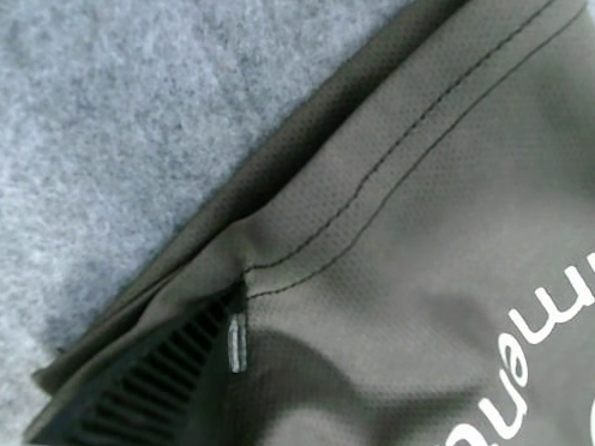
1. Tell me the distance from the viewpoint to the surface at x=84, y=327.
12.1 centimetres.
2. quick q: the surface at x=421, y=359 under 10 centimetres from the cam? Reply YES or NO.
NO.
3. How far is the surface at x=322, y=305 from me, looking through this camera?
13.8 centimetres.
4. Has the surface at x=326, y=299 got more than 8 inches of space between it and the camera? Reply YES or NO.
NO.
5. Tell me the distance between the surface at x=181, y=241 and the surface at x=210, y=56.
4.1 centimetres.
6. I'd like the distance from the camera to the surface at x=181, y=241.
12.1 centimetres.
